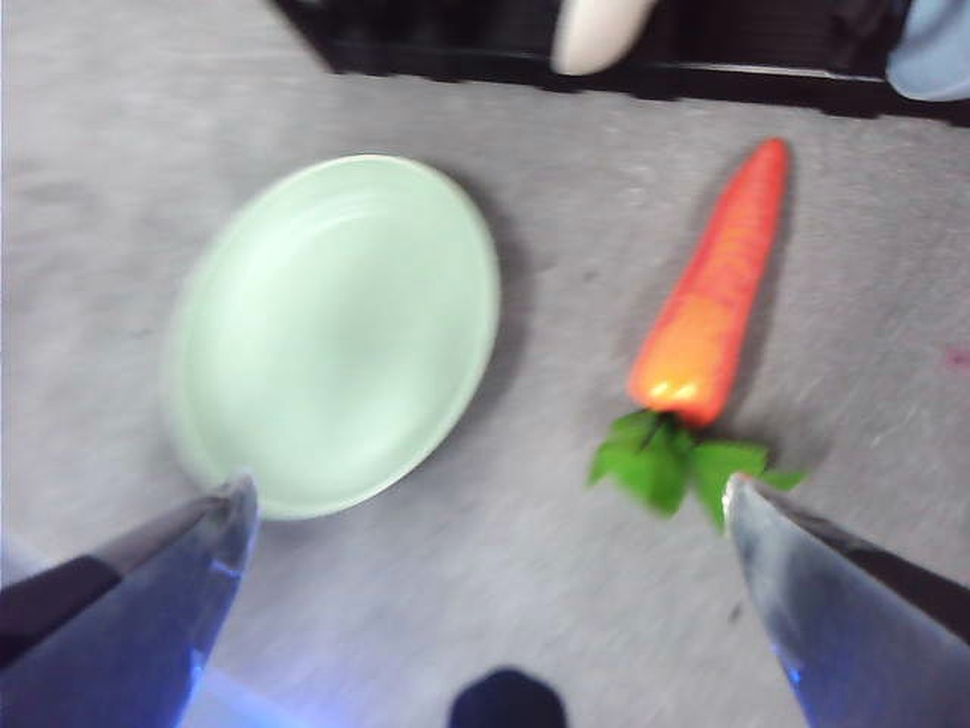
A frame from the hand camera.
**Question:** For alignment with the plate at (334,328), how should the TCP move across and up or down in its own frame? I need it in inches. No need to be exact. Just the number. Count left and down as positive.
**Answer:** 4, 2

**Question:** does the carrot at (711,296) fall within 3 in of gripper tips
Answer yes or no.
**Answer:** no

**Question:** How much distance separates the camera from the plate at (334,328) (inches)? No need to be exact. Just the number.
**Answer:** 15

